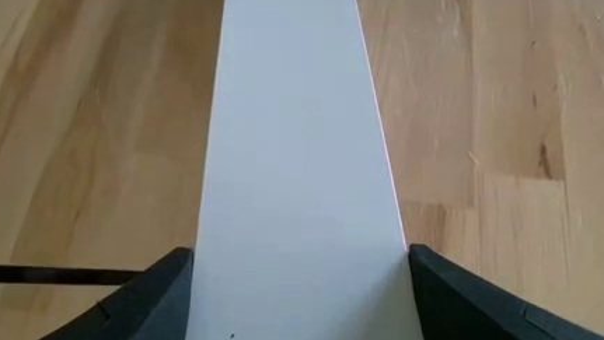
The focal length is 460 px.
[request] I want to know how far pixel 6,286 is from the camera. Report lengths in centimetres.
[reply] 20.1 cm
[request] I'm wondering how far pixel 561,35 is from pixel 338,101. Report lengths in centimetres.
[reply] 20.4 cm
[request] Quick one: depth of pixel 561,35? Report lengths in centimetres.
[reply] 26.9 cm
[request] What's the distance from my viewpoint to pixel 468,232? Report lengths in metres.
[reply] 0.220 m
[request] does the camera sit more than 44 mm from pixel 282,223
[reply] yes
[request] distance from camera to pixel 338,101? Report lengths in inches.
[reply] 4.9 in
